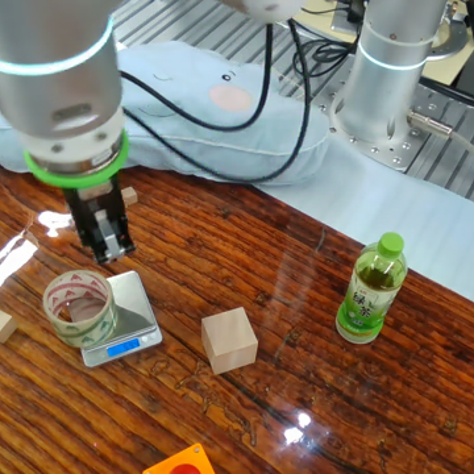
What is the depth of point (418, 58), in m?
1.009
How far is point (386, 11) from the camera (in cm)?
95.2
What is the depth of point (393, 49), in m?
0.989
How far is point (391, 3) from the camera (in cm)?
93.9
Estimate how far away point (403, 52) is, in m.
0.990
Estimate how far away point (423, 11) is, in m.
0.932
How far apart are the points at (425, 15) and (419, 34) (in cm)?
3.6
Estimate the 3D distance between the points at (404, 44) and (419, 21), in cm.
4.4
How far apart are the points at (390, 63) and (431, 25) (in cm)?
8.9
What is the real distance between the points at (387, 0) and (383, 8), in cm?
1.4
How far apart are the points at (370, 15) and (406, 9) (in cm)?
7.4
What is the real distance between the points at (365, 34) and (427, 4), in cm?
12.7
